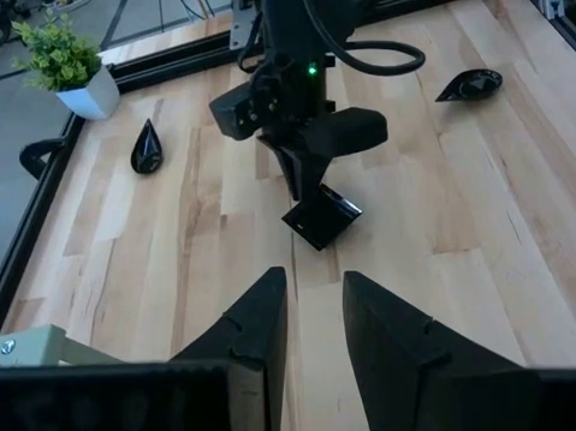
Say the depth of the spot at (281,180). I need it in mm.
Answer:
471 millimetres
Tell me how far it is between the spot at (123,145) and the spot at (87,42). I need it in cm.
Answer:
17.4 centimetres
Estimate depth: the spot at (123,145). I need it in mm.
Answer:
600 millimetres
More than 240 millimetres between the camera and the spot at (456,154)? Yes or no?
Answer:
yes
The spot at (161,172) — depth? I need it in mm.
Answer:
539 millimetres
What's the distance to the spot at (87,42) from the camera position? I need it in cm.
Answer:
60.4 centimetres
